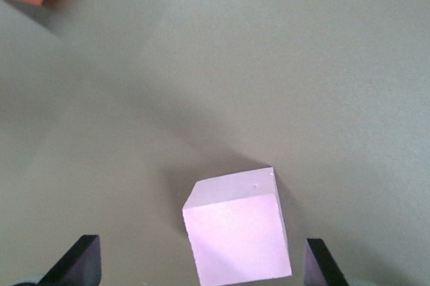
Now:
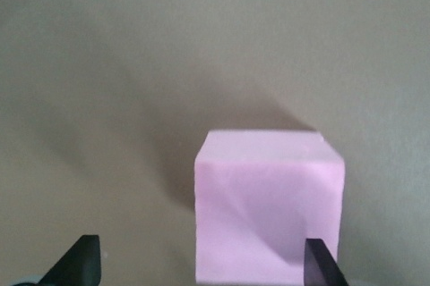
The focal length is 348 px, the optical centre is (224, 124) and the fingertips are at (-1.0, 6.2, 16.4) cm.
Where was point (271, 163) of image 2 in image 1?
[230, 201]
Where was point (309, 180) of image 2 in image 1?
[255, 207]
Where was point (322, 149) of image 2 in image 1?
[267, 182]
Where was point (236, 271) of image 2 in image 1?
[226, 277]
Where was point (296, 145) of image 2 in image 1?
[251, 183]
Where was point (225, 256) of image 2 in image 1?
[216, 269]
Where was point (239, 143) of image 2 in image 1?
[214, 188]
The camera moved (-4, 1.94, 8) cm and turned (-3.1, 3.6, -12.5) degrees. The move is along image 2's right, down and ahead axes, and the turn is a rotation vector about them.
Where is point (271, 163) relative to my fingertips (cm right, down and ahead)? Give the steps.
Same point in image 1: (230, 201)
Lens distortion: small
Without the rotation = (230, 201) rotated by (3.1, -3.6, 12.5) degrees = (194, 179)
Shift in x = 194 - 271 = -77 px
Pixels from centre = 194 - 224 = -30 px
Depth = (focal length · move right - pixels from centre · move ahead) / shift = (348 · (-4) - (-30) · 8) / (-77) = (-1392 - (-240)) / (-77) = -1152 / (-77) = 15.0 cm
Right of the camera = (x - centre x) · depth / focal length = (271 - 224) · 15.0 / 348 = 2.0 cm
Down from the camera = (y - centre y) · depth / focal length = (163 - 124) · 15.0 / 348 = 1.7 cm
From the fingertips = (right, down, depth) - fingertips = (2.0, 1.7, 15.0) - (-1.0, 6.2, 16.4) = (3.0, -4.5, -1.4) cm
Between the fingers? no
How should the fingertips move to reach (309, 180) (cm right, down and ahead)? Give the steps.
Same point in image 1: (255, 207)
Lens distortion: small
Without the rotation = (255, 207) rotated by (3.1, -3.6, 12.5) degrees = (217, 190)
Shift in x = 217 - 309 = -92 px
Pixels from centre = 217 - 224 = -7 px
Depth = (focal length · move right - pixels from centre · move ahead) / shift = (348 · (-4) - (-7) · 8) / (-92) = (-1392 - (-56)) / (-92) = -1336 / (-92) = 14.5 cm
Right of the camera = (x - centre x) · depth / focal length = (309 - 224) · 14.5 / 348 = 3.5 cm
Down from the camera = (y - centre y) · depth / focal length = (180 - 124) · 14.5 / 348 = 2.3 cm
From the fingertips = (right, down, depth) - fingertips = (3.5, 2.3, 14.5) - (-1.0, 6.2, 16.4) = (4.5, -3.9, -1.9) cm
Between the fingers? no
